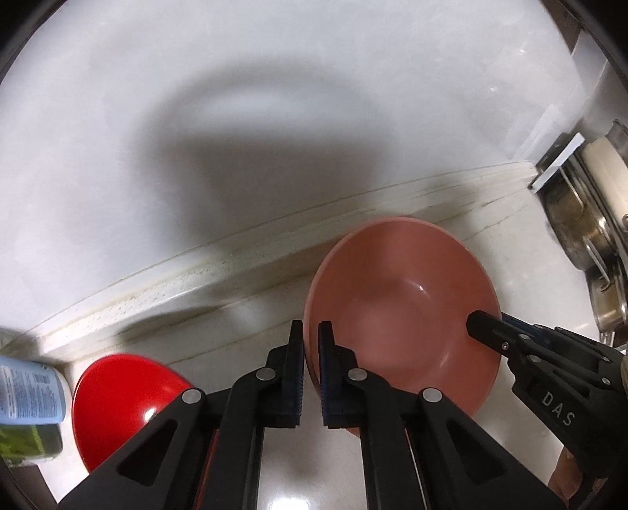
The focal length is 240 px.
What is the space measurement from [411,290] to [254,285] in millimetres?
105

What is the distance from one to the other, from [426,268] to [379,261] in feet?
0.11

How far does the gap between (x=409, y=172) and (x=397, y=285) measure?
0.251ft

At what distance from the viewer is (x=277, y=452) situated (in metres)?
0.13

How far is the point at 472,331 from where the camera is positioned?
0.12 metres

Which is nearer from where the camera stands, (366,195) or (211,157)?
(211,157)

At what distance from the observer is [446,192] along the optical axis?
7.00 inches

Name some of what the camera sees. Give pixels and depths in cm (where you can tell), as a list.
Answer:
- pink bowl [400, 306]: 14.6 cm
- white tiled wall [275, 118]: 7.5 cm
- blue label [28, 392]
- red bowl [122, 396]

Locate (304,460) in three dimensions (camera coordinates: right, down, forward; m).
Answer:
(-0.005, 0.136, 0.129)

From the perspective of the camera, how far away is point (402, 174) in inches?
5.69

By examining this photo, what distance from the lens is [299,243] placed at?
14.8 centimetres

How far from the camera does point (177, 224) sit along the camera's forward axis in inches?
3.93

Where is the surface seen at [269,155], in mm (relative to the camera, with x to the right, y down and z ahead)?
(-17, -45, 91)

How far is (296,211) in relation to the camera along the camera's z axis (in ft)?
0.44

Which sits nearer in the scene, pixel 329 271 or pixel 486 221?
pixel 329 271

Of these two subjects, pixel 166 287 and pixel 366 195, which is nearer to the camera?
pixel 166 287

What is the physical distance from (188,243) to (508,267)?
0.31 m

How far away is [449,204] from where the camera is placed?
0.19m
